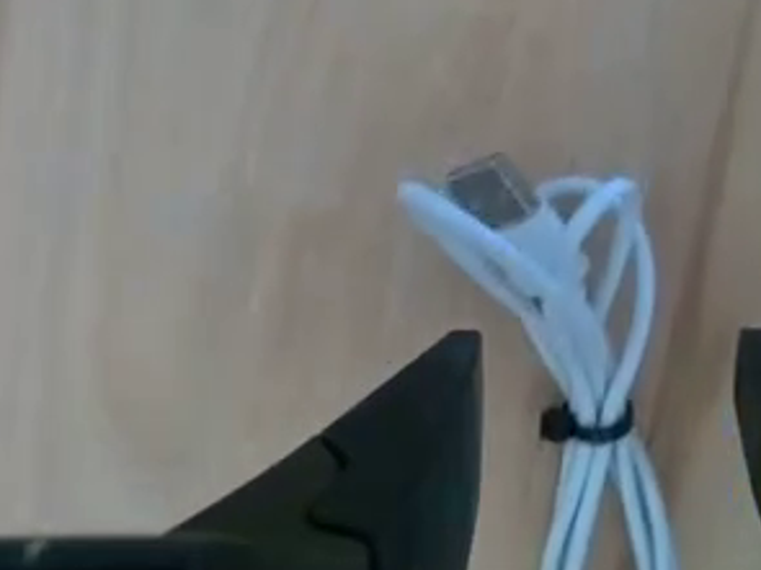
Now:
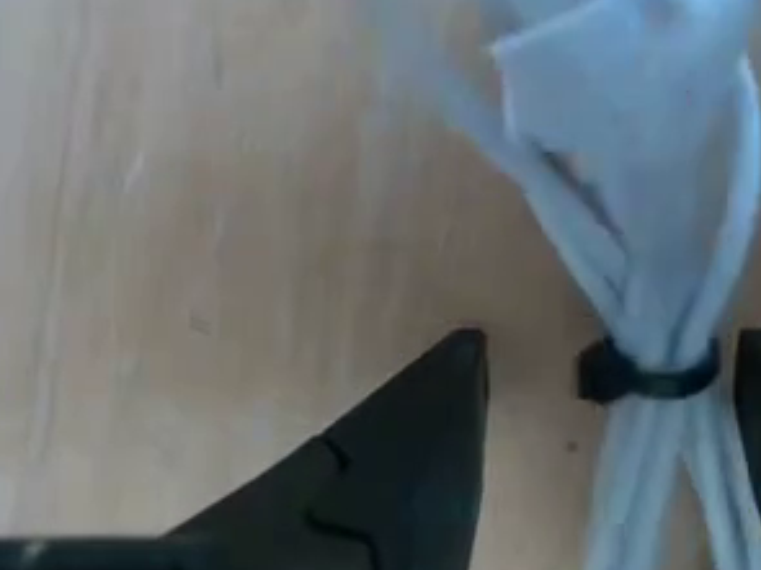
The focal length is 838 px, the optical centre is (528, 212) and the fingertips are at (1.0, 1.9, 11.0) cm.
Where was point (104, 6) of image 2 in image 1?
[239, 219]
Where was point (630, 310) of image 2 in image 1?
[573, 386]
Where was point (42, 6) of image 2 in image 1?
[204, 221]
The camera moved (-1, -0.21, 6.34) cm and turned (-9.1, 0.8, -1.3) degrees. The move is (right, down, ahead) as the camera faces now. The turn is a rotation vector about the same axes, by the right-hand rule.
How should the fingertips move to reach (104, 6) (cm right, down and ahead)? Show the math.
Same point in image 1: (239, 219)
Lens distortion: small
With the camera's turn undone = (239, 219) rotated by (9.1, -0.8, 1.3) degrees = (224, 78)
Disparity in x = 224 - 104 = 120 px
Pixels from centre = 224 - 528 = -304 px
Depth = (focal length * move right - pixels from centre * move ahead) / disparity = (838 * (-1) - (-304) * 6.34) / 120 = (-838 - (-1927.36)) / 120 = 1089.36 / 120 = 9.1 cm
Right of the camera = (x - centre x) * depth / focal length = (104 - 528) * 9.1 / 838 = -4.6 cm
Down from the camera = (y - centre y) * depth / focal length = (6 - 212) * 9.1 / 838 = -2.2 cm
Offset = (right, down, depth) - fingertips = (-4.6, -2.2, 9.1) - (1.0, 1.9, 11.0) = (-5.6, -4.1, -1.9) cm
If I closed now, would that point be between the fingertips? no
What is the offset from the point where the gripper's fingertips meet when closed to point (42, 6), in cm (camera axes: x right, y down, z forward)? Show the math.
Same point in image 1: (204, 221)
Lens distortion: small
With the camera's turn undone = (204, 221) rotated by (9.1, -0.8, 1.3) degrees = (188, 79)
Disparity in x = 188 - 42 = 146 px
Pixels from centre = 188 - 528 = -340 px
Depth = (focal length * move right - pixels from centre * move ahead) / disparity = (838 * (-1) - (-340) * 6.34) / 146 = (-838 - (-2155.6)) / 146 = 1317.6 / 146 = 9.0 cm
Right of the camera = (x - centre x) * depth / focal length = (42 - 528) * 9.0 / 838 = -5.2 cm
Down from the camera = (y - centre y) * depth / focal length = (6 - 212) * 9.0 / 838 = -2.2 cm
Offset = (right, down, depth) - fingertips = (-5.2, -2.2, 9.0) - (1.0, 1.9, 11.0) = (-6.2, -4.1, -2.0) cm
If I closed now, would that point be between the fingertips? no
